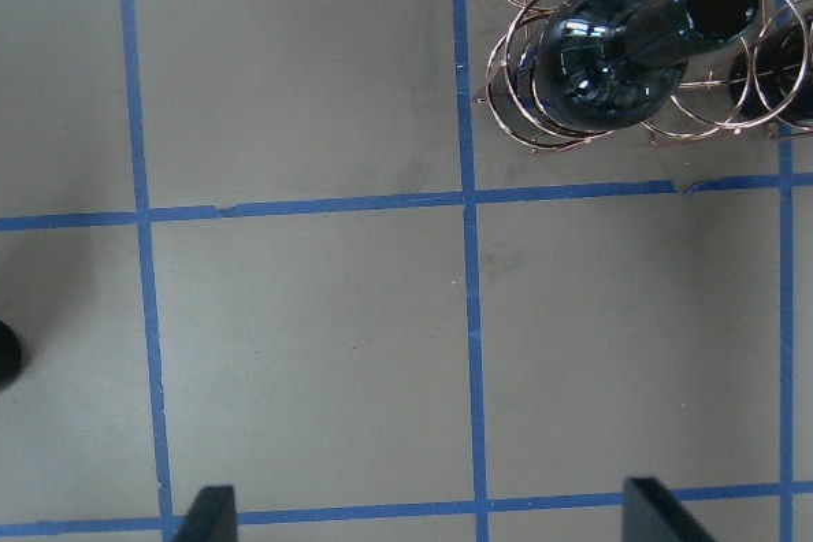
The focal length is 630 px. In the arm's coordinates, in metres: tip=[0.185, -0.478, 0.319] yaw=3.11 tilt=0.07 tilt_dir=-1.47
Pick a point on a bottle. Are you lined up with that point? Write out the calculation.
Bottle: at (613, 49)
Spot straight below the gripper: (400, 328)
Error right in the image ≈ 0.096 m
Error up in the image ≈ 0.150 m
Image right, in the arm's axes = (cos(yaw), sin(yaw)) = (cos(3.11), sin(3.11)) = (-1.000, 0.032)
Image up, in the arm's axes = (-sin(yaw), cos(yaw)) = (-0.032, -1.000)
Move = error right · image right + error up · image up = 0.096 · (-1.000, 0.032) + 0.150 · (-0.032, -1.000) = (-0.101, -0.147) m
Target = tip + move = (0.185, -0.478) + (-0.101, -0.147) = (0.084, -0.625) m
Length of the move = √((-0.101)² + (-0.147)²) = 0.178 m
Lined up (within 0.02 m)? 0.178 ≥ 0.02, so no
